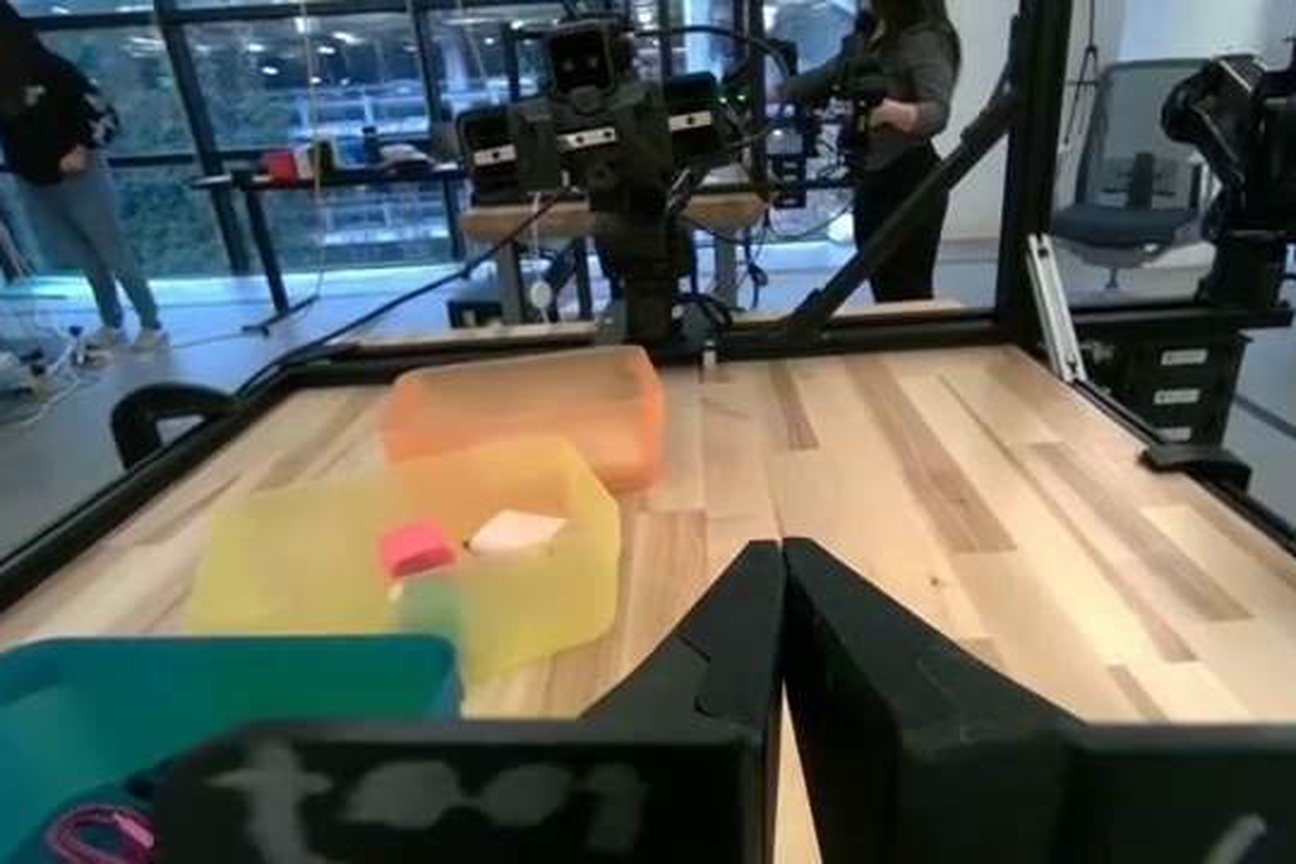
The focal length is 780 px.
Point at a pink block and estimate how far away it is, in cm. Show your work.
Pixel: (414, 548)
Opposite edges: (380, 557), (445, 540)
Apparent size = √((445 − 380)² + (557 − 540)²) = 67 px
Real size ≈ 3.5 cm
Distance from the camera = focal length × real size ÷ apparent size = 780 × 3.5 ÷ 67 = 40.7 cm
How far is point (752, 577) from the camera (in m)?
0.091
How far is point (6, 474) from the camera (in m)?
2.673
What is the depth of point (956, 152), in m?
0.737
